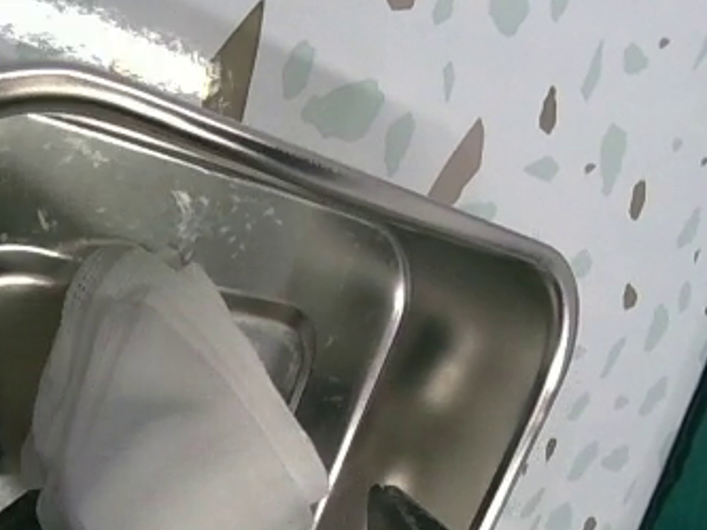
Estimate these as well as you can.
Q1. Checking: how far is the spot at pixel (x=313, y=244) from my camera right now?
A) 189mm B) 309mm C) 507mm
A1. A)

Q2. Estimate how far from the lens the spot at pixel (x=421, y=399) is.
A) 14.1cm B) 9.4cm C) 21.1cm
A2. C)

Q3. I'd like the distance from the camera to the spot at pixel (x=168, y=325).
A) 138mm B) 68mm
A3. A)

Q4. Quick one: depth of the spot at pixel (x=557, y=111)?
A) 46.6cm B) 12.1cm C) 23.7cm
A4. C)

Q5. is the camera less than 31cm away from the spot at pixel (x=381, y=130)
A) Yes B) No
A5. A)

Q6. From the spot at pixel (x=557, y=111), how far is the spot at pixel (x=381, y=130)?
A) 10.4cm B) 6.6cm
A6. B)

